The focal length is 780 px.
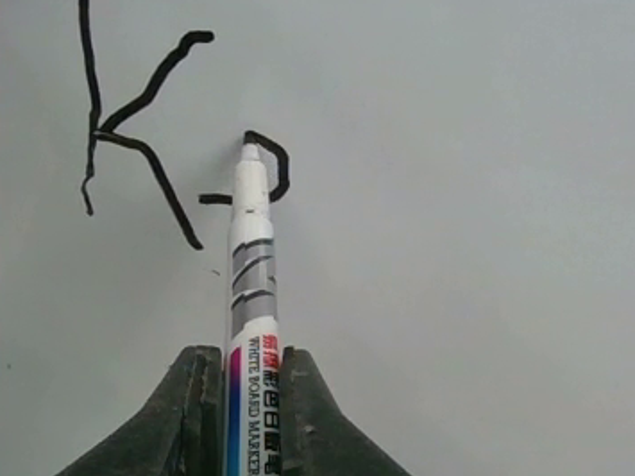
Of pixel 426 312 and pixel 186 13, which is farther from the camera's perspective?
pixel 426 312

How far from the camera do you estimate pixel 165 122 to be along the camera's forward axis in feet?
0.64

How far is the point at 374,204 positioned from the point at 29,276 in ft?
0.33

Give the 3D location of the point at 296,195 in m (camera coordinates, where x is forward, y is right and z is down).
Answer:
(0.209, -0.006, -0.011)

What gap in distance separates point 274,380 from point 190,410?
0.03m

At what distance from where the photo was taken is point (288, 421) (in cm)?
10.3

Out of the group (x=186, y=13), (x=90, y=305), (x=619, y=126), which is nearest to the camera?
(x=186, y=13)

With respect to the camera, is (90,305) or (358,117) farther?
(90,305)

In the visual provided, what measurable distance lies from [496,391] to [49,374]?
0.466ft

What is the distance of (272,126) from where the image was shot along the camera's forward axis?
19.7cm

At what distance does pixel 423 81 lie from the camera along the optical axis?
19.3 centimetres

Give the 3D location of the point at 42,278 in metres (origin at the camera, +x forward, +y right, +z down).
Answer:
(0.218, -0.079, 0.012)

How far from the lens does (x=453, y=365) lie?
0.24 metres

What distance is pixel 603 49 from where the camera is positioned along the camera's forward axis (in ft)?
0.63

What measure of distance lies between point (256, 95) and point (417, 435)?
0.13 metres

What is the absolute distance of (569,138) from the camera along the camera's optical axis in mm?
204

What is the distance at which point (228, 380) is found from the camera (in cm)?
13.8

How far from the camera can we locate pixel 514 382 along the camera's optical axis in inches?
9.79

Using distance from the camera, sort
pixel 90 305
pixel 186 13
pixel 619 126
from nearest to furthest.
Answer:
pixel 186 13
pixel 619 126
pixel 90 305

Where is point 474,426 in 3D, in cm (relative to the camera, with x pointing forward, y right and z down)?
(25.9, 5.2, 6.3)

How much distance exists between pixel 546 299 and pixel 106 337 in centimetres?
13.2

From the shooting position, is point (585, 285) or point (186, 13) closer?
point (186, 13)
